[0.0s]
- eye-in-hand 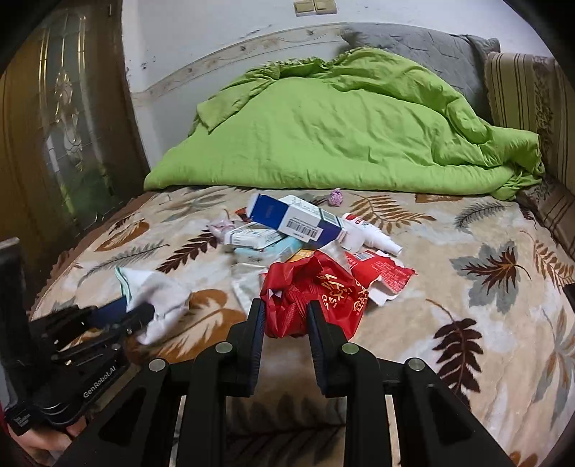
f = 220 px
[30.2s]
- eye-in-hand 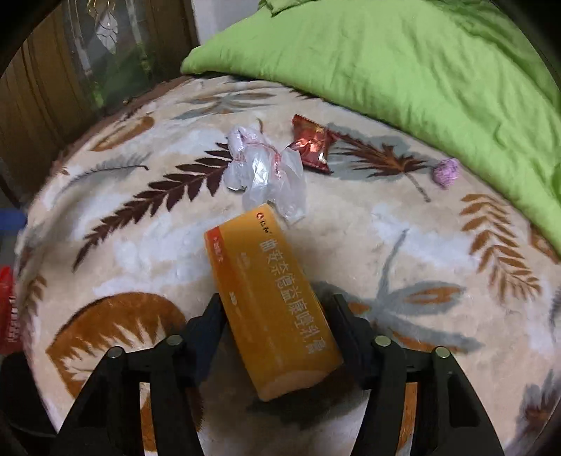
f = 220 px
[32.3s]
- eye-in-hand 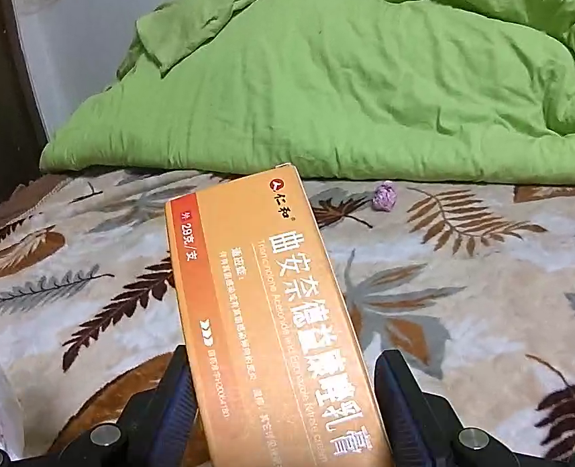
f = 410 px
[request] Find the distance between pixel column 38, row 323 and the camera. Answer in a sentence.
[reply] By my estimate, pixel column 38, row 323 is 35.4 centimeters from the camera.
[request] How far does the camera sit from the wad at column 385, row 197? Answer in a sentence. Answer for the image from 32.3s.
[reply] The distance between the lens and the wad at column 385, row 197 is 47.0 centimeters.
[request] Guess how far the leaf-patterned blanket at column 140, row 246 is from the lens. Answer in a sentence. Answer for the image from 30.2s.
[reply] The camera is separated from the leaf-patterned blanket at column 140, row 246 by 14.9 centimeters.
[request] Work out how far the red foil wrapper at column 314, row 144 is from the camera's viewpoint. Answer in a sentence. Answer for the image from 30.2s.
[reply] The camera sees the red foil wrapper at column 314, row 144 at a depth of 17.4 centimeters.
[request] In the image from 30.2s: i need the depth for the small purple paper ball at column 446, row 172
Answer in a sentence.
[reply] Looking through the camera, the small purple paper ball at column 446, row 172 is about 16.2 centimeters away.
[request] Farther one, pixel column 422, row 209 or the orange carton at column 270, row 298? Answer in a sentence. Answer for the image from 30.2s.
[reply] Looking at pixel column 422, row 209 and the orange carton at column 270, row 298, the one further back is pixel column 422, row 209.
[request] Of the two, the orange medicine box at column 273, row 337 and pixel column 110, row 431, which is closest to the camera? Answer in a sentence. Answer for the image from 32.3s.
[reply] Looking at the orange medicine box at column 273, row 337 and pixel column 110, row 431, the camera sits closer to pixel column 110, row 431.
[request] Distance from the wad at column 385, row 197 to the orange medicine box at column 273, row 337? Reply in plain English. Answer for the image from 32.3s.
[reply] Straight-line distance, the orange medicine box at column 273, row 337 to the wad at column 385, row 197: 38.8 centimeters.
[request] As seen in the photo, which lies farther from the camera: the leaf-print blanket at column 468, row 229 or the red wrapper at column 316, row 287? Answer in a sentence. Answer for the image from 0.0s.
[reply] Of the two, the leaf-print blanket at column 468, row 229 and the red wrapper at column 316, row 287, the farther is the leaf-print blanket.
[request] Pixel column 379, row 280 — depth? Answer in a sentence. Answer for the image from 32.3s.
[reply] Seen from the camera, pixel column 379, row 280 lies at a depth of 36.2 centimeters.
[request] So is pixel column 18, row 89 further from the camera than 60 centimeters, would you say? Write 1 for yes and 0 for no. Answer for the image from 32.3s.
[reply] 1
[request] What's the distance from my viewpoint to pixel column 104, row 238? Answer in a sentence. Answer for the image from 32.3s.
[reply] The depth of pixel column 104, row 238 is 49.9 centimeters.
